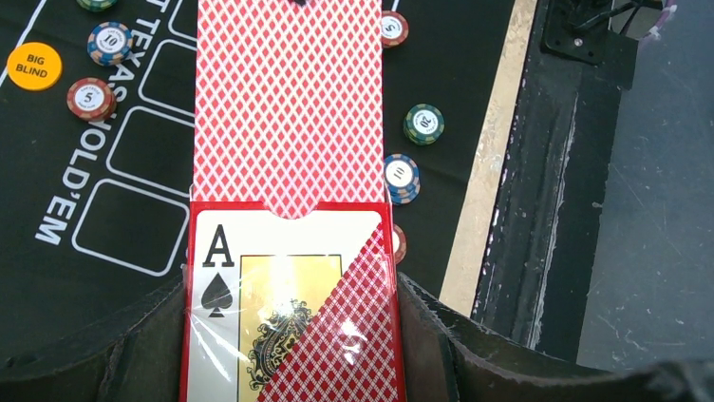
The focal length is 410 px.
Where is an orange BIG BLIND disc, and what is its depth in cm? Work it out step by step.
Pixel: (34, 65)
Edge pixels: (7, 66), (63, 66)
Size in the image = 63 - 7 = 56 px
True size ~ 5.3 cm
Distance from the camera = focal length * true size / size in the image = 410 * 5.3 / 56 = 38.8 cm
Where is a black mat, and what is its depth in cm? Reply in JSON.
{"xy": [4, 219], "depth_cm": 37.1}
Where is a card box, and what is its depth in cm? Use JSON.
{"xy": [289, 314], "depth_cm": 11.8}
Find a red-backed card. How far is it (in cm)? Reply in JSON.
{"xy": [289, 95], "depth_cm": 13.3}
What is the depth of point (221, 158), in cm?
12.7
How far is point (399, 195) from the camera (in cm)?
40.0
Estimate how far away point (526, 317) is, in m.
0.400
